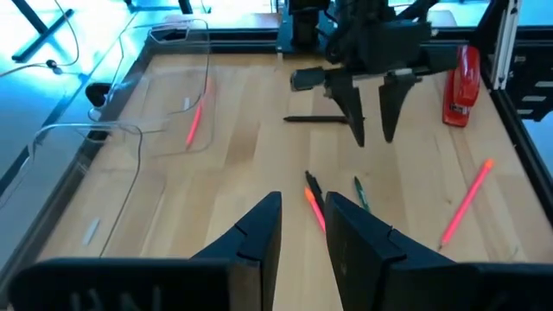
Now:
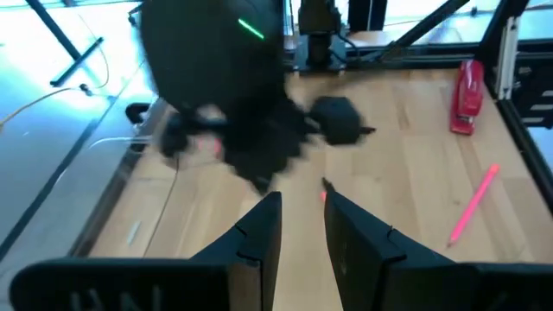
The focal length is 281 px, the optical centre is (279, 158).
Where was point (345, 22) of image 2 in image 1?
[334, 0]
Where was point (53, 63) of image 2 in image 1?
[14, 35]
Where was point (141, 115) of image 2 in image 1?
[104, 96]
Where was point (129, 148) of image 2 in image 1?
[87, 135]
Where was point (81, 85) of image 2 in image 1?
[48, 62]
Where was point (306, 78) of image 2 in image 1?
[290, 61]
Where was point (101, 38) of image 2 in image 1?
[70, 10]
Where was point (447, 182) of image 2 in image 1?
[439, 178]
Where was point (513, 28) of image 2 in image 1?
[514, 11]
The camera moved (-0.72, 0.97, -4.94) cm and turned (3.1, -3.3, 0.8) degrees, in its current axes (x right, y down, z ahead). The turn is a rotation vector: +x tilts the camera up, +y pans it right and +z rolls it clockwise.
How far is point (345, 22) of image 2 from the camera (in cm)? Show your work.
In image 1: (334, 0)
Lens distortion: small
Corrected for the turn = (334, 0) rotated by (-3.1, 3.3, -0.8) degrees = (347, 17)
Parallax in y = 17 - 22 = -5 px, too small to triangulate
Estimated depth ≈ 78.2 cm
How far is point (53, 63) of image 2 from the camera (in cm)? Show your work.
In image 1: (14, 35)
Lens distortion: small
Corrected for the turn = (14, 35) rotated by (-3.1, 3.3, -0.8) degrees = (47, 62)
Parallax in x = 47 - 53 = -6 px, too small to triangulate
Estimated depth ≈ 275.0 cm
